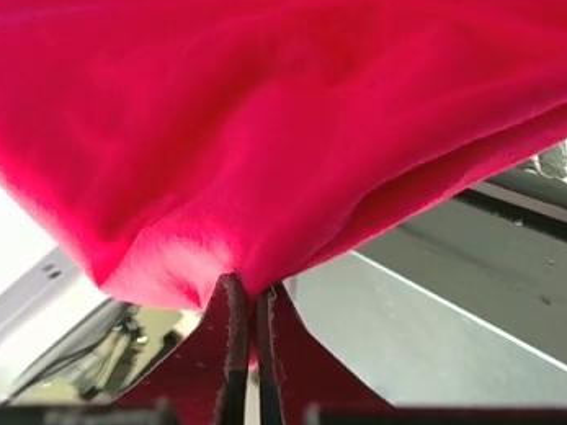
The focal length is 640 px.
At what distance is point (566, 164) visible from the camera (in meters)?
0.311

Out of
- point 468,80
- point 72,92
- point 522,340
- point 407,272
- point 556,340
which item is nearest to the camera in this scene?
point 468,80

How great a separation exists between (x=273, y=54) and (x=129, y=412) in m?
0.189

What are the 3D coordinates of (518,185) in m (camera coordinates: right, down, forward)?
(0.128, -0.015, 0.353)

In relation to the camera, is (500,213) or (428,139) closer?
(428,139)

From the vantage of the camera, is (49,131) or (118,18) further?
(118,18)

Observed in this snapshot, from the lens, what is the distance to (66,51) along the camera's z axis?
226 millimetres

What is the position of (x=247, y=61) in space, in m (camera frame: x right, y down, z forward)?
(-0.012, -0.051, 0.213)

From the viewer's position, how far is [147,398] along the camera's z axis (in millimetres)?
76

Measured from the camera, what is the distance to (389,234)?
20.03 inches

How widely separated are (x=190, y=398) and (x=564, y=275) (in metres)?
0.339

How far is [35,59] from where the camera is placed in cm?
22.4

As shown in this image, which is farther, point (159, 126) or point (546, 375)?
point (546, 375)

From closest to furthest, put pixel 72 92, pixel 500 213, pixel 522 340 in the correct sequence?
1. pixel 72 92
2. pixel 500 213
3. pixel 522 340

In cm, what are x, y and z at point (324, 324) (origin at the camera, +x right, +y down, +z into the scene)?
(5.3, 14.6, 84.6)

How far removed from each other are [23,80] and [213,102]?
2.76 inches

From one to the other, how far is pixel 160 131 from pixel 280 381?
133mm

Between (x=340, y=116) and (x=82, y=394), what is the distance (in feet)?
2.738

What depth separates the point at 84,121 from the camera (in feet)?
0.684

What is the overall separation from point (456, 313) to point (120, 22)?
370mm

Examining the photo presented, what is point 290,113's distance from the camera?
0.190 meters

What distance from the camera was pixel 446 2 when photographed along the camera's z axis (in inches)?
8.85

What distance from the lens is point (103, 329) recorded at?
876 mm
